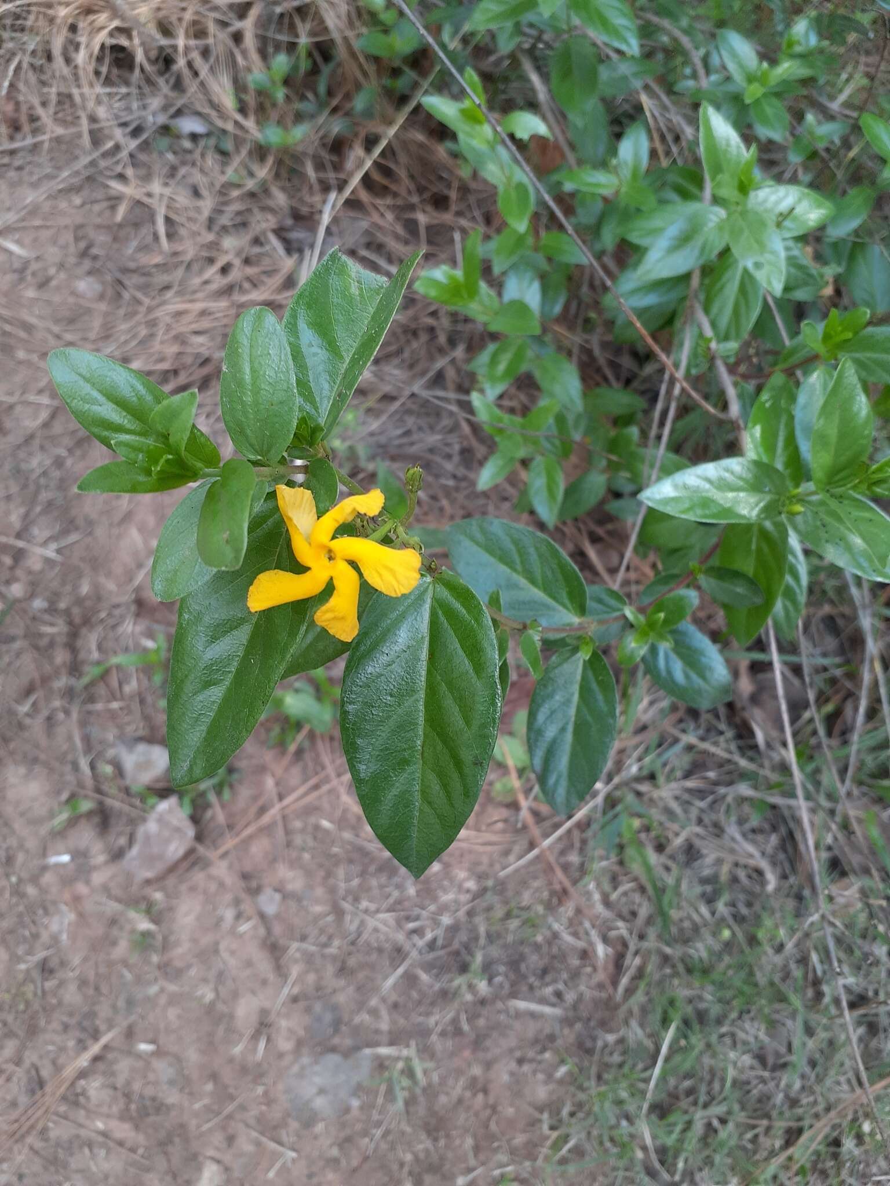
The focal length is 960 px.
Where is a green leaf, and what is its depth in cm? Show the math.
Pixel: (422, 714)
Edges: (409, 871), (442, 572)
Apparent size = sqrt((442 - 409)^2 + (871 - 572)^2) = 301 px
Actual size ≈ 8.1 cm
Distance from the camera = focal length * actual size / apparent size = 960 * 8.1 / 301 = 25.8 cm
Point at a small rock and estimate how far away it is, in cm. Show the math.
Pixel: (325, 1085)
Edges: (288, 1106), (371, 1060)
Apparent size = sqrt((371 - 288)^2 + (1106 - 1060)^2) = 95 px
Actual size ≈ 4.9 cm
Distance from the camera = focal length * actual size / apparent size = 960 * 4.9 / 95 = 49.5 cm
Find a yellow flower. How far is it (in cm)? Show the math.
Pixel: (332, 561)
Edges: (260, 573), (419, 570)
Apparent size = sqrt((419 - 260)^2 + (573 - 570)^2) = 159 px
Actual size ≈ 3.8 cm
Distance from the camera = focal length * actual size / apparent size = 960 * 3.8 / 159 = 22.9 cm
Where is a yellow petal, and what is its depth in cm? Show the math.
Pixel: (381, 564)
Edges: (331, 541), (418, 580)
Apparent size = sqrt((418 - 331)^2 + (580 - 541)^2) = 95 px
Actual size ≈ 2.3 cm
Distance from the camera = focal length * actual size / apparent size = 960 * 2.3 / 95 = 23.2 cm
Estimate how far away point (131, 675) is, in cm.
56.7
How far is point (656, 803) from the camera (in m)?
0.544
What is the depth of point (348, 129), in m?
0.592
